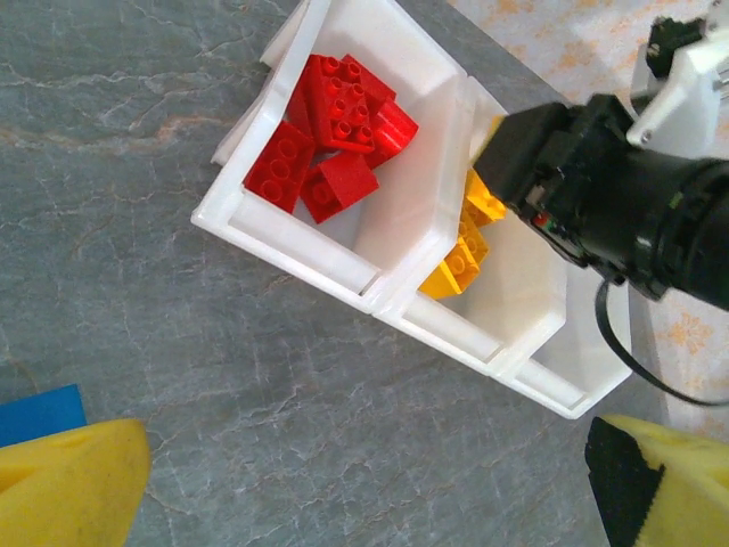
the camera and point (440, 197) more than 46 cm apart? no
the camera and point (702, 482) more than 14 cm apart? no
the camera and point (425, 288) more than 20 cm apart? yes
